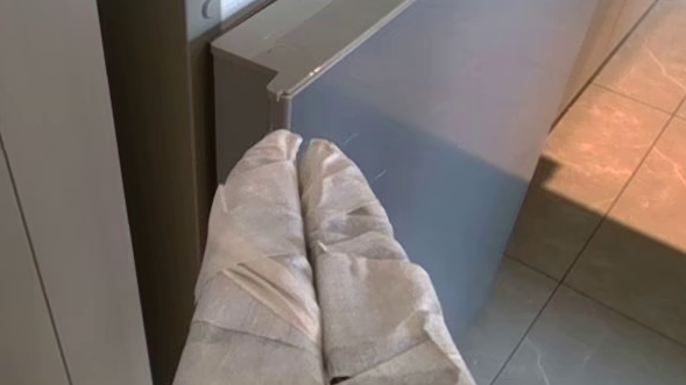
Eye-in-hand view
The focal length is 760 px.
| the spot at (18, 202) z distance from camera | 35.9 cm. |
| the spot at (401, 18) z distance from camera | 43.7 cm. |
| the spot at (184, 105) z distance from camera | 41.5 cm. |
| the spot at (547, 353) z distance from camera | 129.8 cm. |
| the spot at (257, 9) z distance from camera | 43.0 cm. |
